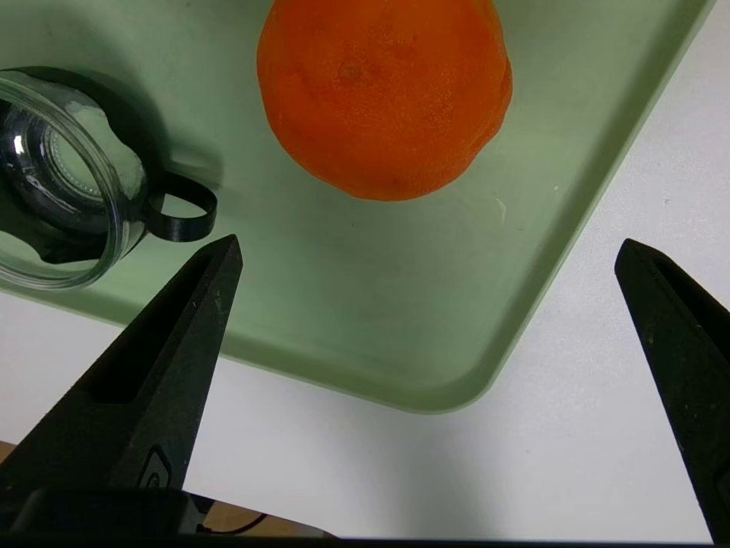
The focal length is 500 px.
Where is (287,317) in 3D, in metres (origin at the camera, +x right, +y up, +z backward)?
(-0.038, -0.021, -0.245)

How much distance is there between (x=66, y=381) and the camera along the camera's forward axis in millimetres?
288

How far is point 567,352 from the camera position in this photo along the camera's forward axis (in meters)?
0.239

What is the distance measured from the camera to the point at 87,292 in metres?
0.252

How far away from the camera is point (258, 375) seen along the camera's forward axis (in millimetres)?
268

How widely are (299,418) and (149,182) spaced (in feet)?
0.515

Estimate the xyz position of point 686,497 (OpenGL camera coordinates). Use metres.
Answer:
(0.188, -0.131, -0.279)

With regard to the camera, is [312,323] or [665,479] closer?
[312,323]

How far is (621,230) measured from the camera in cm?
20.6

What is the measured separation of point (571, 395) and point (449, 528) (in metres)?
0.132

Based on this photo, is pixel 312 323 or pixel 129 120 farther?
pixel 312 323

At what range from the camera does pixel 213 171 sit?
8.32 inches

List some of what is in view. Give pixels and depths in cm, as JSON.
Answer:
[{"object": "tray", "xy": [381, 334], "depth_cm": 24.4}]

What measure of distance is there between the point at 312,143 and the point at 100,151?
7.8cm

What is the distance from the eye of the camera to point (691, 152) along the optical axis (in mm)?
187

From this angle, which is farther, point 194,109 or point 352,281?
point 352,281

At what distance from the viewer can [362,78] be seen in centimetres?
11.7
